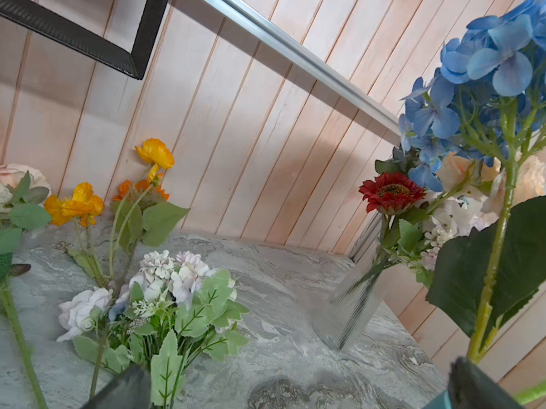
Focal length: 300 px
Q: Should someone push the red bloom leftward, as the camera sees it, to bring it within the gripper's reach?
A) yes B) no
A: A) yes
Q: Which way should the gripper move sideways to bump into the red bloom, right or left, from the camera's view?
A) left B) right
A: B) right
